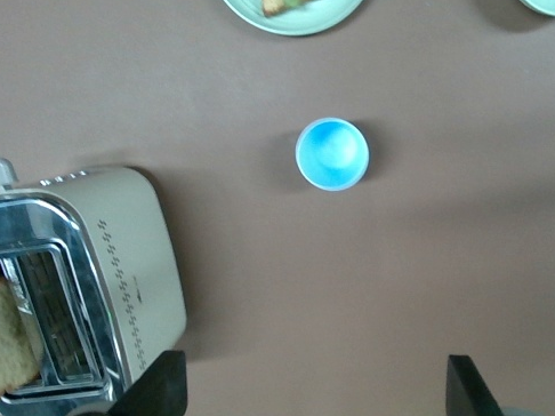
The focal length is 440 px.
What forward advance puts the fingertips level with the toaster at (79, 241)? The toaster at (79, 241): 24.6 centimeters.
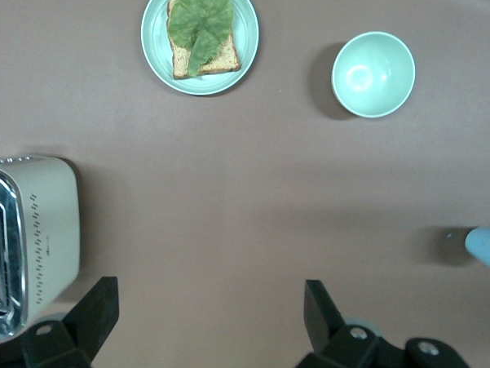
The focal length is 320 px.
What forward advance puts the fingertips level with the toaster at (23, 200)? The toaster at (23, 200): 26.4 centimeters.
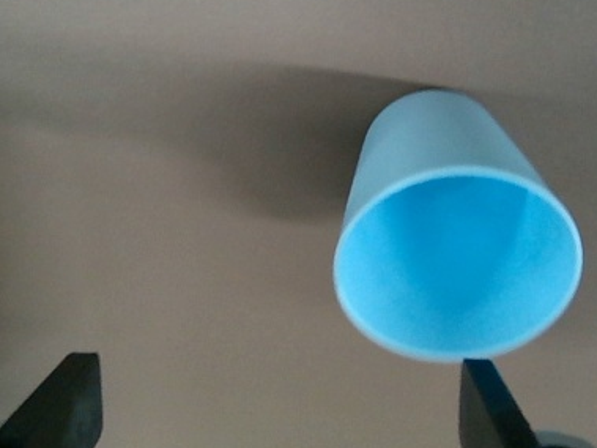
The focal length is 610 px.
What forward advance puts the fingertips level with the cup at (457, 264)? The cup at (457, 264): 7.5 centimeters.
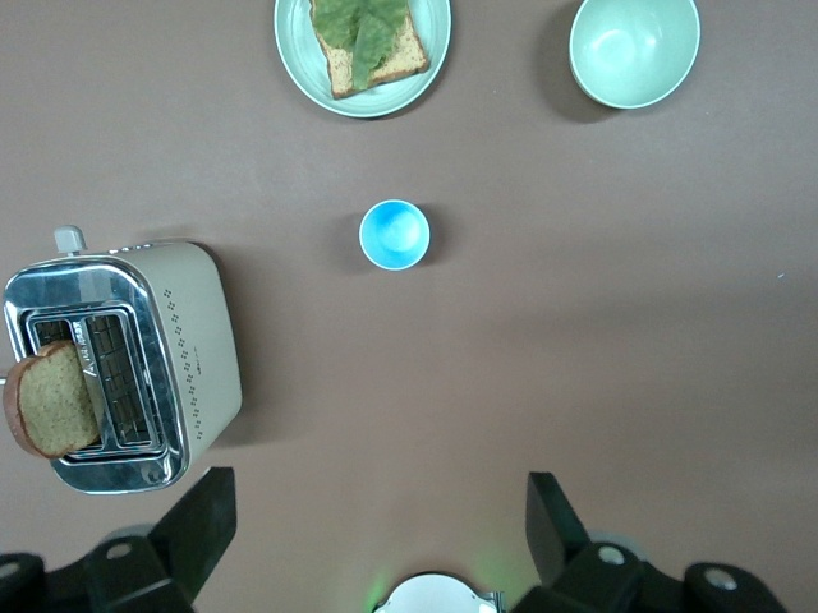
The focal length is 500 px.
What forward advance puts the fingertips level with the toaster at (141, 309)? The toaster at (141, 309): 31.4 centimeters.
